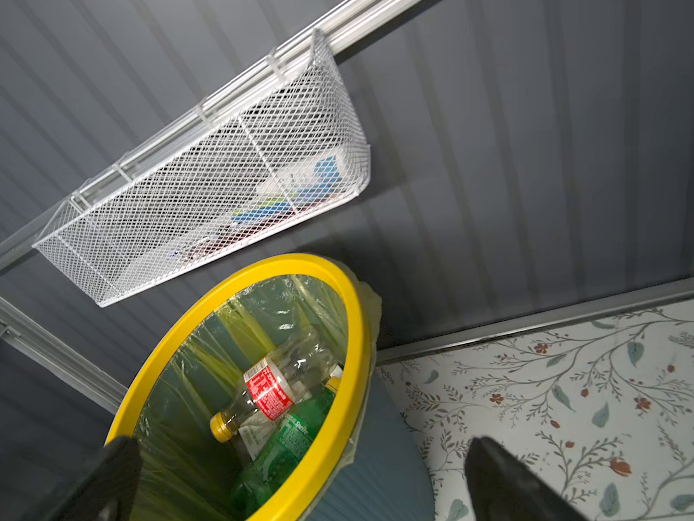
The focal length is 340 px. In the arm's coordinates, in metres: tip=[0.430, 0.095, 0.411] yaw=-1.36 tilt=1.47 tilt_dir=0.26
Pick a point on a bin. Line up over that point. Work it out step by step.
Bin: pixel (349, 514)
Where the gripper would land: below the image
Error right in the image ≈ -0.064 m
Error up in the image ≈ 0.065 m
Image right, in the arm's axes = (cos(yaw), sin(yaw)) = (cos(-1.36), sin(-1.36)) = (0.209, -0.978)
Image up, in the arm's axes = (-sin(yaw), cos(yaw)) = (0.978, 0.209)
Move = error right · image right + error up · image up = -0.064 · (0.209, -0.978) + 0.065 · (0.978, 0.209) = (0.050, 0.076) m
New position = tip + move = (0.430, 0.095) + (0.050, 0.076) = (0.480, 0.171) m
Distance to move = √(0.050² + 0.076²) = 0.091 m
Lined up already (within 0.02 m)? 0.091 ≥ 0.02, so no
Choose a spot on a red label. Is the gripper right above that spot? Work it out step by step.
Red label: pixel (266, 383)
Where the gripper would land: below the image
Error right in the image ≈ -0.137 m
Error up in the image ≈ 0.192 m
Image right, in the arm's axes = (cos(yaw), sin(yaw)) = (cos(-1.36), sin(-1.36)) = (0.209, -0.978)
Image up, in the arm's axes = (-sin(yaw), cos(yaw)) = (0.978, 0.209)
Move = error right · image right + error up · image up = -0.137 · (0.209, -0.978) + 0.192 · (0.978, 0.209) = (0.159, 0.174) m
New position = tip + move = (0.430, 0.095) + (0.159, 0.174) = (0.589, 0.269) m
Distance to move = √(0.159² + 0.174²) = 0.236 m
Lined up (within 0.02 m)? 0.236 ≥ 0.02, so no
